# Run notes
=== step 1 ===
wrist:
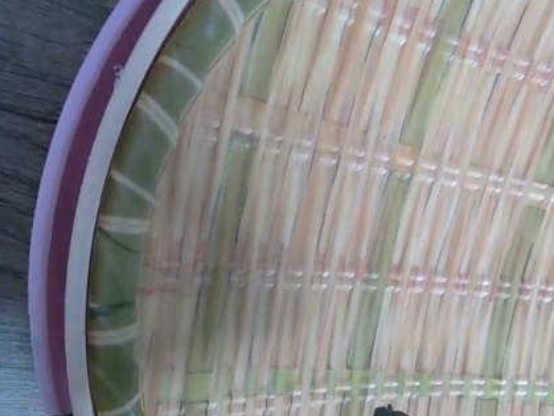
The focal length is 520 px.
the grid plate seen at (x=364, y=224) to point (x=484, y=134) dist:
4.3 centimeters
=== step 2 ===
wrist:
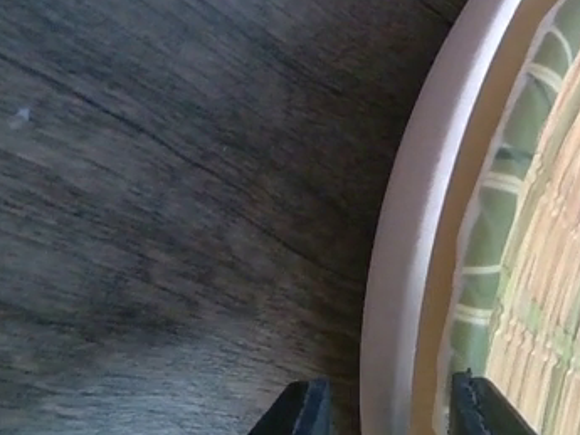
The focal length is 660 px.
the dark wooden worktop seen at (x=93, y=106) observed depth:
9.1 centimeters
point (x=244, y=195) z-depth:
10.6 centimeters
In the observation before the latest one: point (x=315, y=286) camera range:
13.1 centimeters
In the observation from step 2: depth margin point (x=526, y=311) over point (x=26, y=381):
4.3 centimeters
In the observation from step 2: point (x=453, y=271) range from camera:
9.9 centimeters
